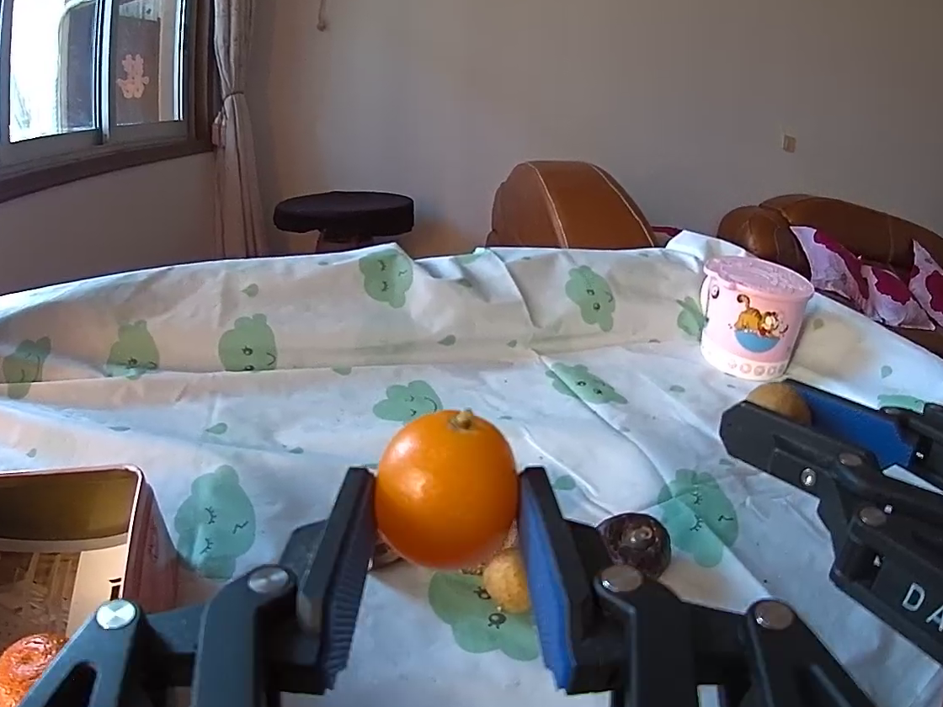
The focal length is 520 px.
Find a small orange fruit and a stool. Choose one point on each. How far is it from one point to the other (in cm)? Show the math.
Small orange fruit: pixel (448, 491), depth: about 10.6 cm
Stool: pixel (349, 218), depth: about 194.2 cm
Gap in the image plane: about 66.7 cm
Depth gap = 194.2 - 10.6 = 183.6 cm
Straight-line distance = sqrt(gap in the image plane^2 + depth gap^2) = sqrt(66.7^2 + 183.6^2) = 195.3 cm
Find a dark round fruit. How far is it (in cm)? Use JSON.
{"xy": [635, 538], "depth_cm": 19.5}
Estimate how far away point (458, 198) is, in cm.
242.2
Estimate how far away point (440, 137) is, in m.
2.302
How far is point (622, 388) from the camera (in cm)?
35.8
